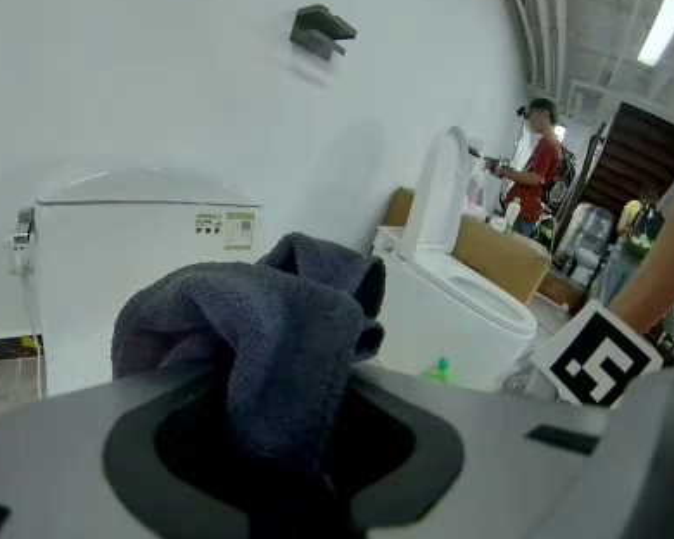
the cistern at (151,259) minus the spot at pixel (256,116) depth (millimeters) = -277
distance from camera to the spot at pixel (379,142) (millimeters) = 1068
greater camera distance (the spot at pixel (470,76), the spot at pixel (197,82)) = spot at pixel (470,76)
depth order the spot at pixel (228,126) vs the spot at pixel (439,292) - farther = spot at pixel (439,292)
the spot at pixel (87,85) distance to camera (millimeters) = 279
